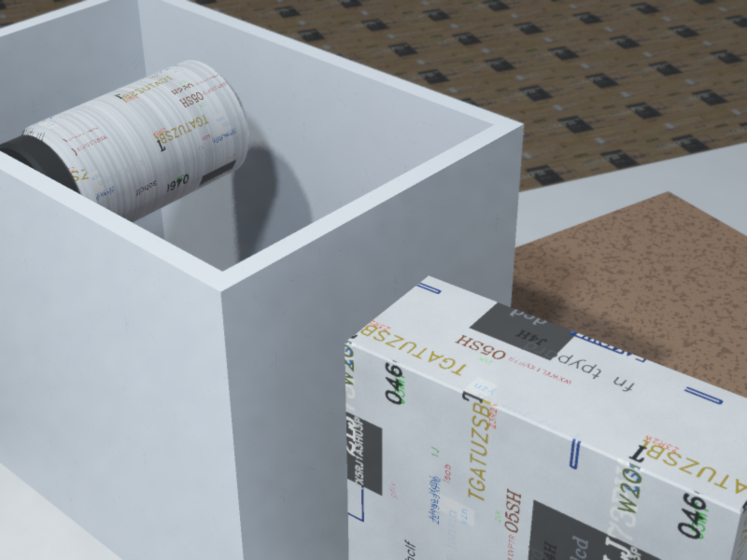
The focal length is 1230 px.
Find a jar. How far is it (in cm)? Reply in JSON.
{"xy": [142, 141], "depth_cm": 62.8}
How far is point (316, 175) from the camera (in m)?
0.718
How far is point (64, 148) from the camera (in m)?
0.606
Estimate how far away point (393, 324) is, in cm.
49.0
